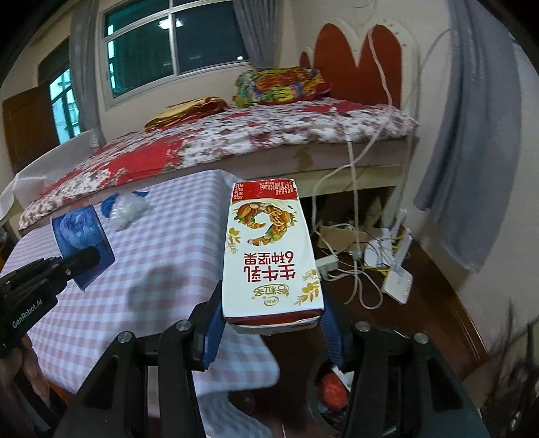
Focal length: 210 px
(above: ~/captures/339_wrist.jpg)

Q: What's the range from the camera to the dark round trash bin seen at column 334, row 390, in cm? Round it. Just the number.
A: 34
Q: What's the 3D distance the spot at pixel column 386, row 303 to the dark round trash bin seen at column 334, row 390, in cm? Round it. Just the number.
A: 41
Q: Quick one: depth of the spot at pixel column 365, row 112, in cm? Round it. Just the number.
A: 60
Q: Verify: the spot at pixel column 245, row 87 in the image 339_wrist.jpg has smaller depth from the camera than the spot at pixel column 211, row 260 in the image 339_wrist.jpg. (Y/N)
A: N
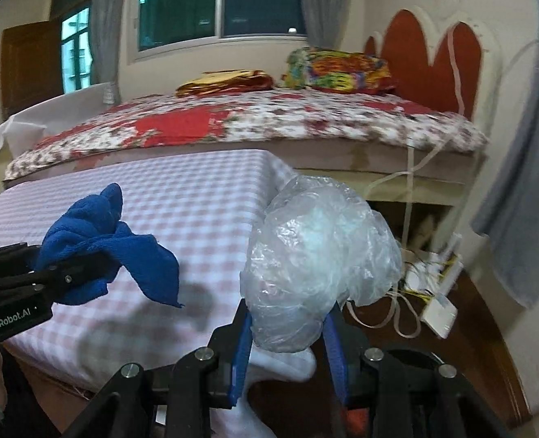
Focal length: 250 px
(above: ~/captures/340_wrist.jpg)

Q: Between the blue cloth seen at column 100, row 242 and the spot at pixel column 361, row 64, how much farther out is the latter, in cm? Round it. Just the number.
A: 102
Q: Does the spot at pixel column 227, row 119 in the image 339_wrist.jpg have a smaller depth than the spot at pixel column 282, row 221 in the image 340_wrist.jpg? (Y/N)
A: N
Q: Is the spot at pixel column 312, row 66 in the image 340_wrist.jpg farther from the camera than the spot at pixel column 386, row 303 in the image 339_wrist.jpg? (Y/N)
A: Y
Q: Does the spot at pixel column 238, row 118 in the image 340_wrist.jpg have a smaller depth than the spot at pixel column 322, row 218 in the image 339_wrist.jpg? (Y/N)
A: Y
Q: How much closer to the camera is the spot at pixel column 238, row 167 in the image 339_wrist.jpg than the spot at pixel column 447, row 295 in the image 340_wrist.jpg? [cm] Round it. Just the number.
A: 15
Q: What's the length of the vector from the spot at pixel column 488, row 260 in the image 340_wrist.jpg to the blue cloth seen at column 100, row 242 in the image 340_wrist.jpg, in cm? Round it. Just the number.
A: 96
